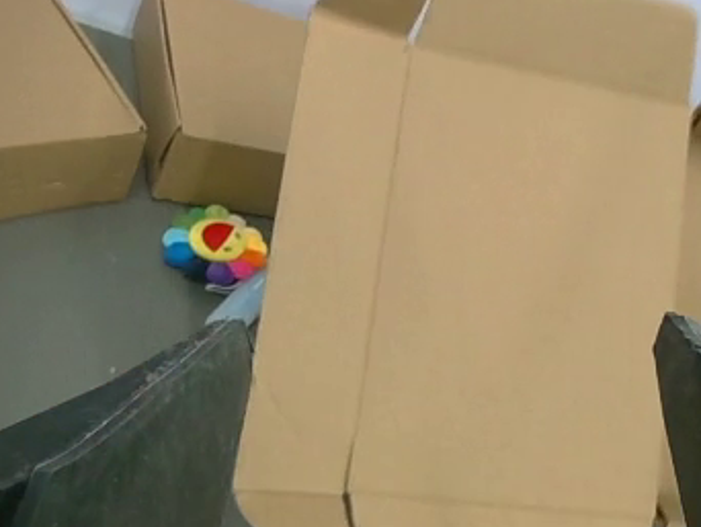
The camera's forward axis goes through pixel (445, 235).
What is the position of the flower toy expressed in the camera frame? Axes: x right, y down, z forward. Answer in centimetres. (-15.9, 0.7, 55.3)
